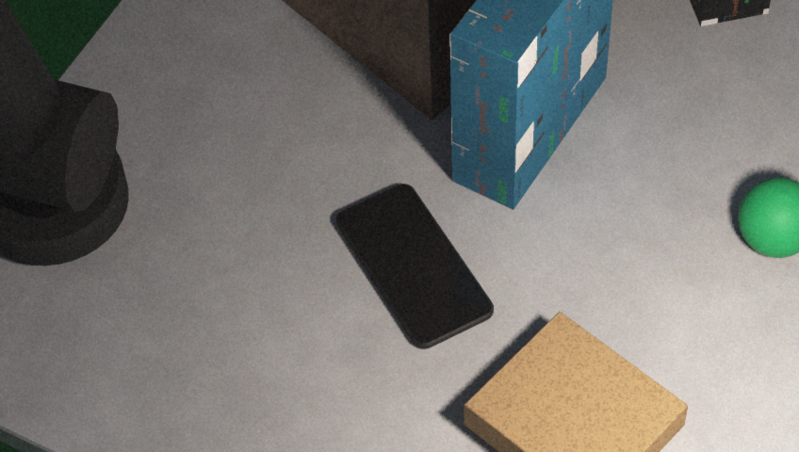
depth reading for the ball seen at column 772, row 217: 1.6 meters.
distance from the box seen at column 573, row 398 to the phone seen at column 415, row 266: 0.2 meters.
the phone seen at column 415, row 266 camera range: 1.6 meters.
the box seen at column 573, row 398 distance from viewpoint: 1.5 meters.
point column 556, row 229 distance from lens: 1.7 meters.
point column 557, row 431 camera depth: 1.5 meters.
